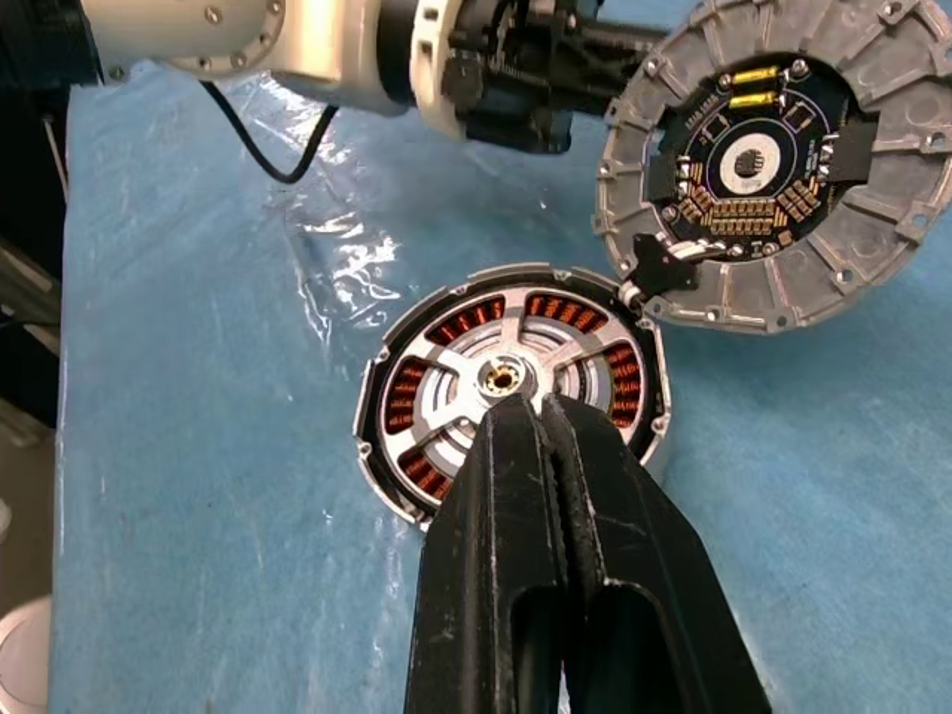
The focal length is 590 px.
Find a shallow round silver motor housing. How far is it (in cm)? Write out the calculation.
Location: (533, 330)
Opposite edges: (357, 417), (664, 357)
Apparent size = sqrt((664 - 357)^2 + (417 - 357)^2) = 313 px
Physical size ≈ 9.0 cm
Distance = focal length * physical size / apparent size = 590 * 9.0 / 313 = 17.0 cm
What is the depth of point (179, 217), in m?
0.344
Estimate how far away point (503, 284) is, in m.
0.195
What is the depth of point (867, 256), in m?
0.130
